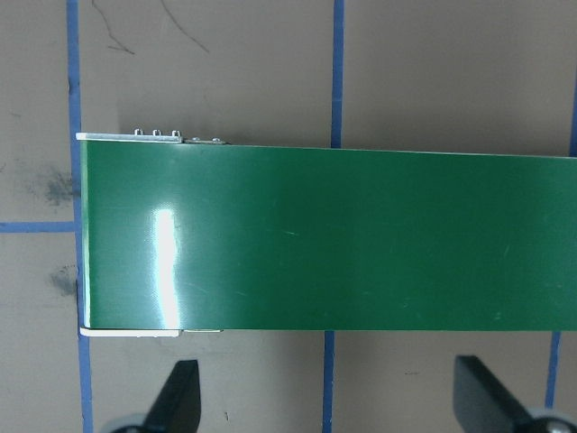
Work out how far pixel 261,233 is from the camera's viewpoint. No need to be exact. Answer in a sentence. Its depth is about 0.34 m.
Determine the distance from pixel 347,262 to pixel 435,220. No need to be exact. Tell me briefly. About 0.08 m, straight-line.
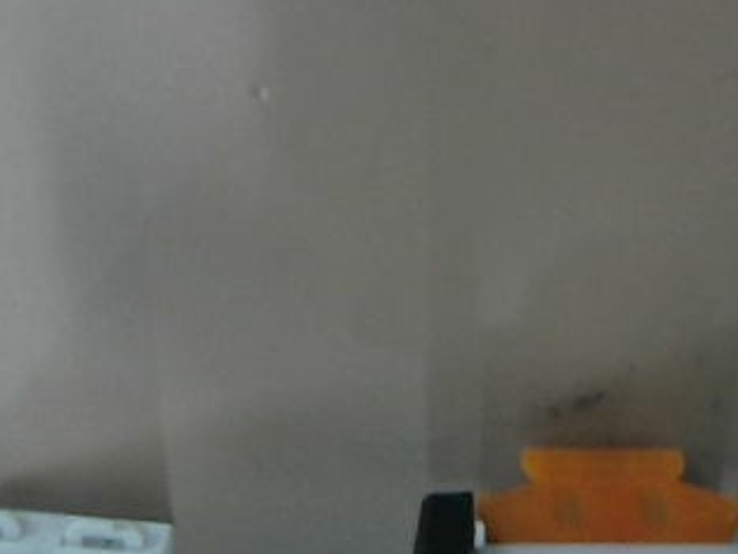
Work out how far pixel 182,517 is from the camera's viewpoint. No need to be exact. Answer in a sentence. Its depth is about 0.18 m.
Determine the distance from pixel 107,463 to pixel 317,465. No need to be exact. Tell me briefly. About 0.03 m, straight-line.
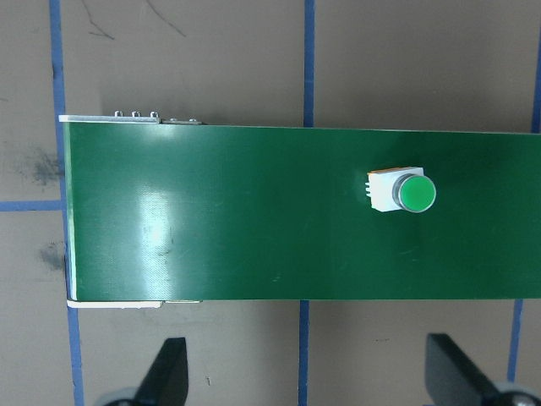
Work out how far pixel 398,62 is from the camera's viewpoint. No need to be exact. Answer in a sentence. Its depth is about 0.39 m.
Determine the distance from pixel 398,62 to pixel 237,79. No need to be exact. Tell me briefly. About 0.16 m, straight-line.
